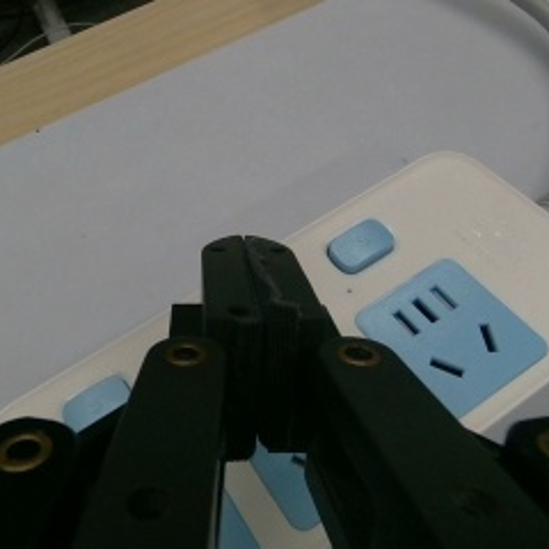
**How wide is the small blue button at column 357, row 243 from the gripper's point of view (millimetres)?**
Approximately 12 millimetres.

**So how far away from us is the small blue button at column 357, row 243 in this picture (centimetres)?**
Approximately 14.1 centimetres.

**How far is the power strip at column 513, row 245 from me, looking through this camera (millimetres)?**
Approximately 135 millimetres.

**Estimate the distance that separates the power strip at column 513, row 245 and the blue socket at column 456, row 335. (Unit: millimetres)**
Approximately 33 millimetres.

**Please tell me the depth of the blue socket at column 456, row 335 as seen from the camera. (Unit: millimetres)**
Approximately 125 millimetres.

